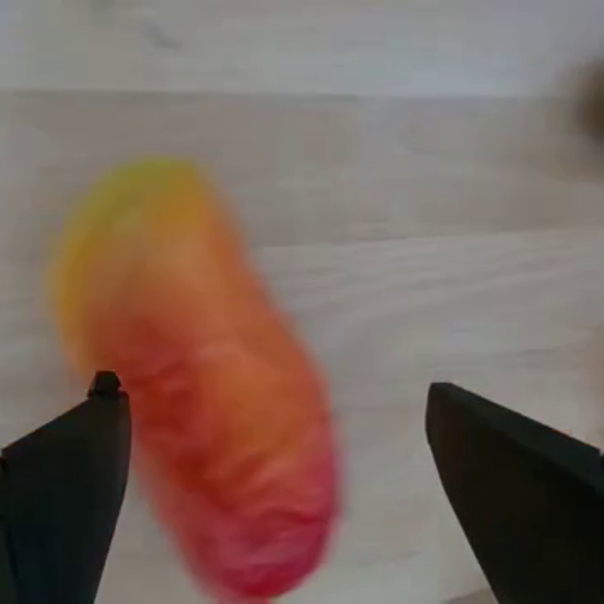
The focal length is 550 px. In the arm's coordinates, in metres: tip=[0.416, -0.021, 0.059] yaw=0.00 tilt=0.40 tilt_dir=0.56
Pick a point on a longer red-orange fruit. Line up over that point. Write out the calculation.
Longer red-orange fruit: pixel (208, 453)
Going straight down, the gripper lands at: (251, 383)
Offset right in the picture ≈ -0.011 m
Offset up in the picture ≈ -0.014 m
Picture right, in the arm's axes = (cos(yaw), sin(yaw)) = (cos(0.00), sin(0.00)) = (1.000, 0.000)
Picture up, in the arm's axes = (-sin(yaw), cos(yaw)) = (0.000, 1.000)
Move = offset right * picture right + offset up * picture up = -0.011 * (1.000, 0.000) + (-0.014) * (0.000, 1.000) = (-0.011, -0.014) m
New position = tip + move = (0.416, -0.021) + (-0.011, -0.014) = (0.405, -0.035) m
Distance to move = sqrt((-0.011)^2 + (-0.014)^2) = 0.018 m
Lined up to begin with (within 0.02 m)? 0.018 < 0.02, so yes
